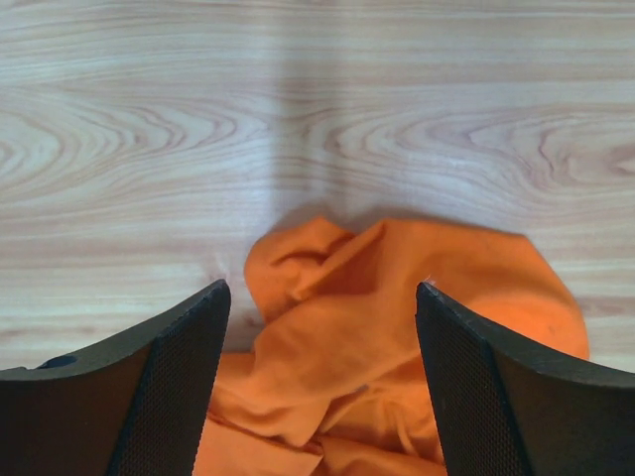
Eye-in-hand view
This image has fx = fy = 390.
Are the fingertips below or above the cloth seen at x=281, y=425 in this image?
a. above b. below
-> a.
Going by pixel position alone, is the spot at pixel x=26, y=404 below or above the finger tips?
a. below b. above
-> a.
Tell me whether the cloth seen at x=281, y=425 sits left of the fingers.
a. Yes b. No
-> a.
